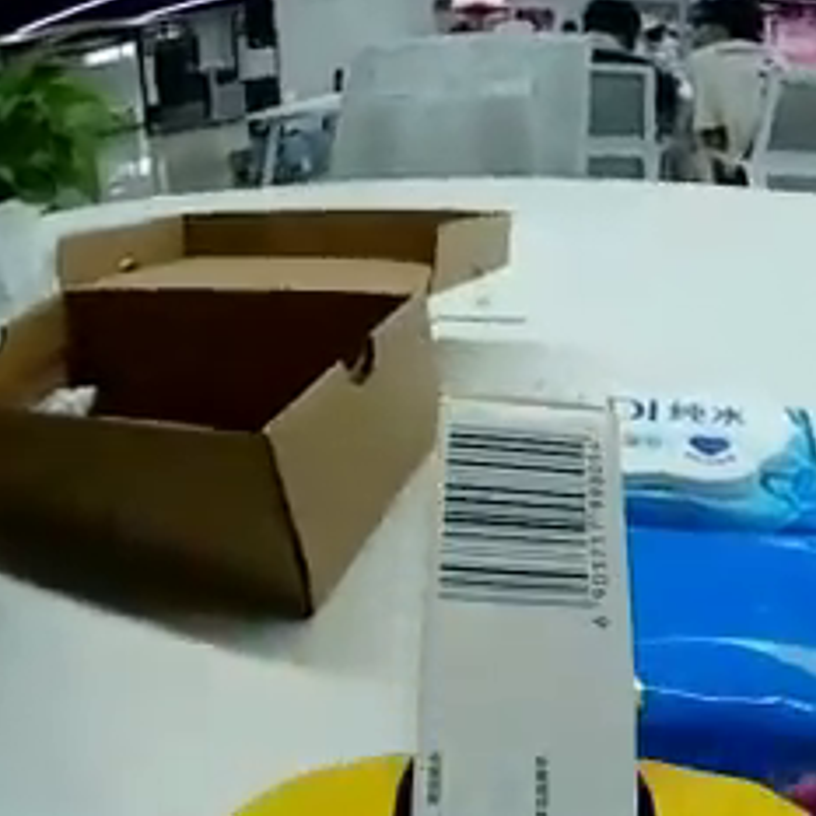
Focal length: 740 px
Suppose one were moved onto the camera's line of sight to the other, both keeping their distances. Which of the barcode at column 523, row 513 or the blue tissue pack at column 737, row 597 would be blocked?
Answer:
the blue tissue pack
In a horizontally flipped copy of this image, which side of the barcode at column 523, row 513 would the blue tissue pack at column 737, row 597 be on, left or right?
Answer:
left
Flicking between left and right images of a stereo camera here, which would appear to jump more: the blue tissue pack at column 737, row 597 or the barcode at column 523, row 513?
Answer:
the barcode
After the barcode at column 523, row 513 and the blue tissue pack at column 737, row 597 trade places, the barcode at column 523, row 513 ends up on which side of where it started in the image, left or right?
Answer:
right
